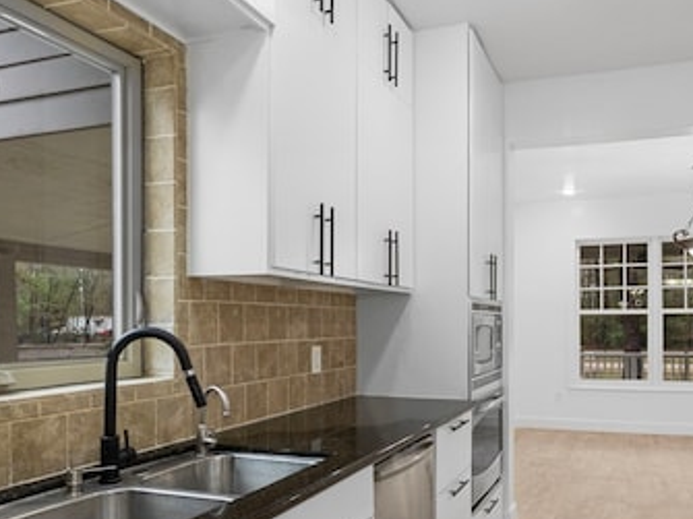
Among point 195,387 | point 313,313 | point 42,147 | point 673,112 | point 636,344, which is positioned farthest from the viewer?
point 636,344

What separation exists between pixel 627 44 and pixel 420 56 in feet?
3.48

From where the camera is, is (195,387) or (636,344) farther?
(636,344)

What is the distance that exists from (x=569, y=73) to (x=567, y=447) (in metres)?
3.88

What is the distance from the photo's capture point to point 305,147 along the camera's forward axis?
83.9 inches

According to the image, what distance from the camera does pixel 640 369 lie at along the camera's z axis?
6709 millimetres

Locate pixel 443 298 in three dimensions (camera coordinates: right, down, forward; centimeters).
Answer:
(47, 19, 295)

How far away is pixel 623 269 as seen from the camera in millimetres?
6922

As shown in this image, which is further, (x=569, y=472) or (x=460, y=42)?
(x=569, y=472)

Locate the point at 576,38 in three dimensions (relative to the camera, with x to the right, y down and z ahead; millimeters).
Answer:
(1151, -1090, 3132)

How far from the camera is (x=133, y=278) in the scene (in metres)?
2.05

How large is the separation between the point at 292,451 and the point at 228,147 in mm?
922

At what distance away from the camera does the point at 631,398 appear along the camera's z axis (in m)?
6.61

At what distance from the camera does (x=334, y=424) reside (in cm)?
222

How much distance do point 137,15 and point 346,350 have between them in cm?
165

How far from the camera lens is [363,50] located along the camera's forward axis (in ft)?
8.54

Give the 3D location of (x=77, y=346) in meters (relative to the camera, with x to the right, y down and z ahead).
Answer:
(-0.74, 0.25, 1.89)

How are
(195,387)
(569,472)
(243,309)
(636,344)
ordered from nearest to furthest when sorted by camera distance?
(195,387), (243,309), (569,472), (636,344)

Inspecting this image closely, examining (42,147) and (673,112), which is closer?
(42,147)

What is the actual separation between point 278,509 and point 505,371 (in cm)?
253

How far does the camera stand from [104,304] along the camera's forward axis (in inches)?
78.4

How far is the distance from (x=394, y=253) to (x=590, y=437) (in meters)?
4.79

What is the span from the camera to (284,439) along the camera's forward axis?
1968mm
